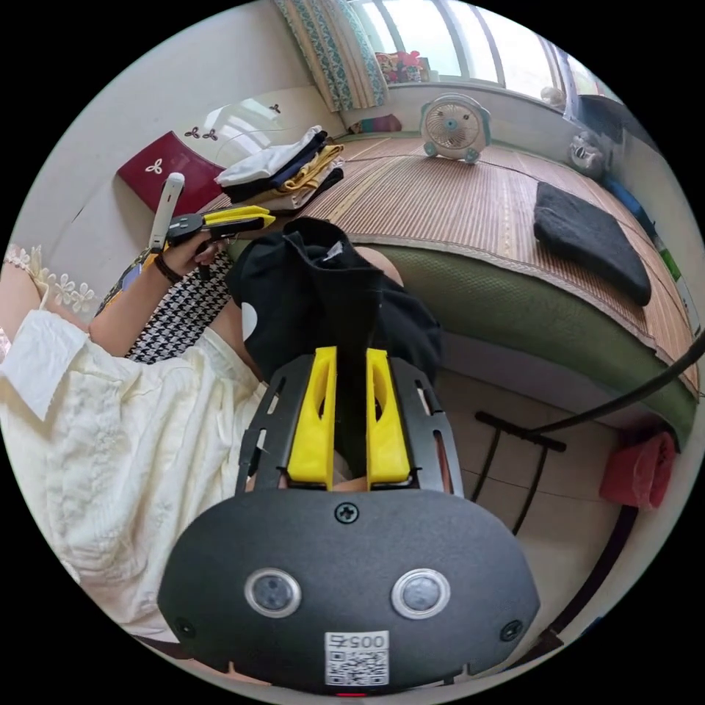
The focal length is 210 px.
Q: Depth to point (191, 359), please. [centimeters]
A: Approx. 33.1 cm
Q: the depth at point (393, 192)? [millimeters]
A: Approx. 557 mm
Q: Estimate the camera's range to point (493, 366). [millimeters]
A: Approx. 647 mm
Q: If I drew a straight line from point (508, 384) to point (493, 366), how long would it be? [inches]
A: Approx. 6.5 in
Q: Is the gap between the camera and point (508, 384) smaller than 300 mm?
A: Nope
